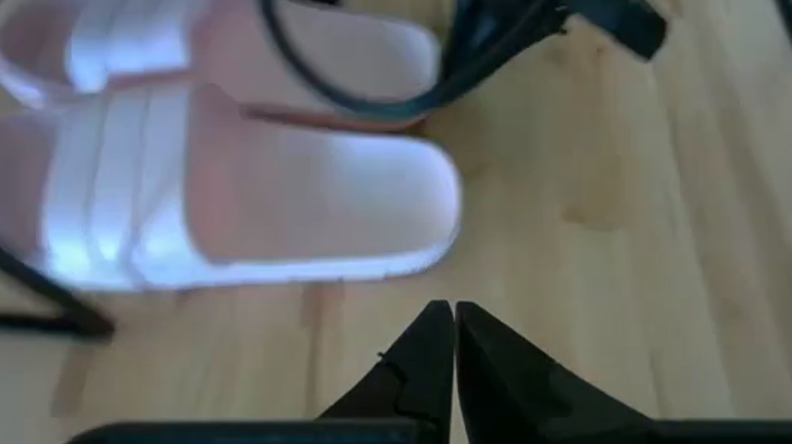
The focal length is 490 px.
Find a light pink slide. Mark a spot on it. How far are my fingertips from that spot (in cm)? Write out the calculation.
Where the fingertips would meet: at (454, 321), depth ≈ 11.0 cm
Light pink slide: at (145, 189), depth ≈ 22.2 cm
Forward = object depth - fingertip depth = 22.2 - 11.0 = 11.2 cm
Right of the fingertips ≈ -13.2 cm
Down from the fingertips ≈ -4.1 cm
Total distance = √(forward² + right² + down²) = √(11.2² + (-13.2)² + (-4.1)²) = 17.8 cm
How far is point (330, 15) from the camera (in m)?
0.301
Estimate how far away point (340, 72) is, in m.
0.289
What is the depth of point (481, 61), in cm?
28.4
